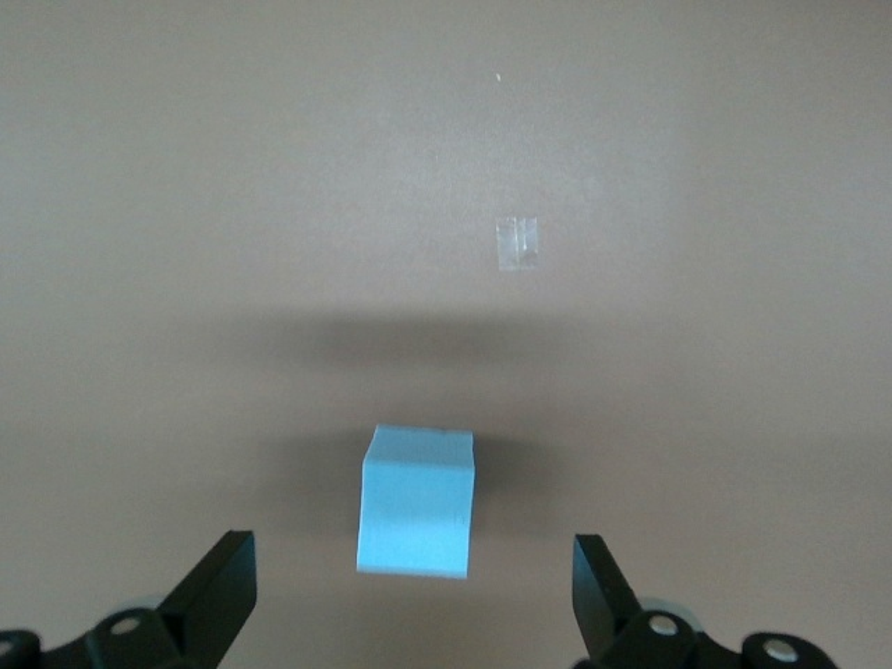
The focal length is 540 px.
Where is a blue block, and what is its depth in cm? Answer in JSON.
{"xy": [416, 503], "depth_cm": 27.4}
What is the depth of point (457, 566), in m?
0.276
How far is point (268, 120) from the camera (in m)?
0.296
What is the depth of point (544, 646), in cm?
35.4
